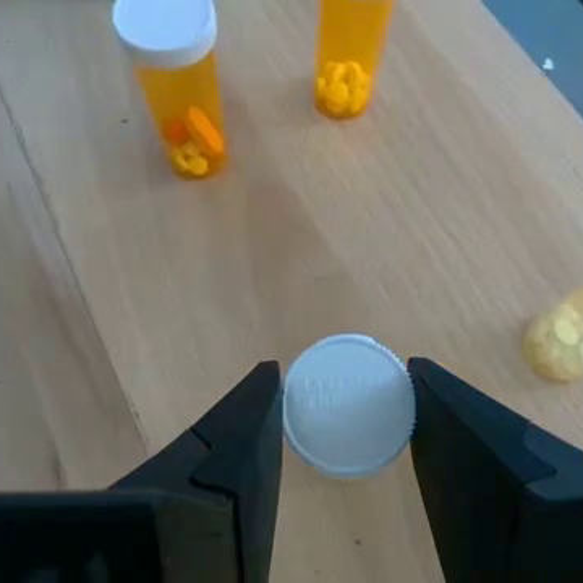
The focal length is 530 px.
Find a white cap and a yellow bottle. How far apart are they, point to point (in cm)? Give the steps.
White cap: pixel (347, 379), depth: about 9.8 cm
Yellow bottle: pixel (358, 39), depth: about 16.9 cm
Offset in the image plane: about 9.8 cm
Depth offset = 16.9 - 9.8 = 7.1 cm
Total distance = sqrt(offset in the image plane^2 + depth offset^2) = sqrt(9.8^2 + 7.1^2) = 12.1 cm
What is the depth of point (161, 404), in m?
0.160
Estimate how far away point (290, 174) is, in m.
0.190
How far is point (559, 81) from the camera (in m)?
1.484
